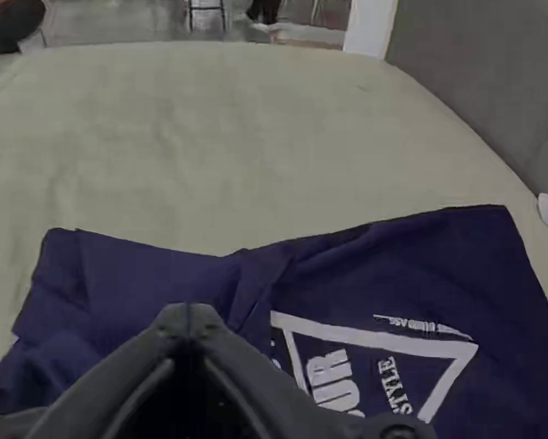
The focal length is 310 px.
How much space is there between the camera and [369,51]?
1205 mm

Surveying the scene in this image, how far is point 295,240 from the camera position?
12.76 inches

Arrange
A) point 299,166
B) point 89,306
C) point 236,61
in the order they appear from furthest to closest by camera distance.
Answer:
1. point 236,61
2. point 299,166
3. point 89,306

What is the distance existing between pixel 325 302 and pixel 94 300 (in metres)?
0.16

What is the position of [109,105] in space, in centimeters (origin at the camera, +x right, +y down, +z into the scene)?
(-27.1, -19.2, 44.8)

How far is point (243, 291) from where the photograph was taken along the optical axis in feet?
0.69

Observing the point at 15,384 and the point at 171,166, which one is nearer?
the point at 15,384

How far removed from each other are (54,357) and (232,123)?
0.41 meters

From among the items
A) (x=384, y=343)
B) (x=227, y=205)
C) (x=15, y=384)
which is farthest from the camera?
(x=227, y=205)

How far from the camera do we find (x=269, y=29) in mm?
2834

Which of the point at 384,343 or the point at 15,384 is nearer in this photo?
the point at 15,384

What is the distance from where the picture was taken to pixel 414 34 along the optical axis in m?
0.80

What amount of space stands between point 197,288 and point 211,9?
2.94 metres

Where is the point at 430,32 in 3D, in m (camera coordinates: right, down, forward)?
(0.486, -0.498, 0.735)

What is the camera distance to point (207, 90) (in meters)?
0.54

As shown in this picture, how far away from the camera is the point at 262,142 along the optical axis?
446 millimetres

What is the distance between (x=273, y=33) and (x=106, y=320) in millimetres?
3199

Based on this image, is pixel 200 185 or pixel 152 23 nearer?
pixel 200 185

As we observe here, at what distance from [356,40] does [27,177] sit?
1.43 m

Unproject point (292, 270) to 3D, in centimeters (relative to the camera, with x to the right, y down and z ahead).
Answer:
(1.4, 3.8, 23.3)

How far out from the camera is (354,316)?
226mm

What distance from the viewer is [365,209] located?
39.1 cm

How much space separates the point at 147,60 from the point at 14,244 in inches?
21.76
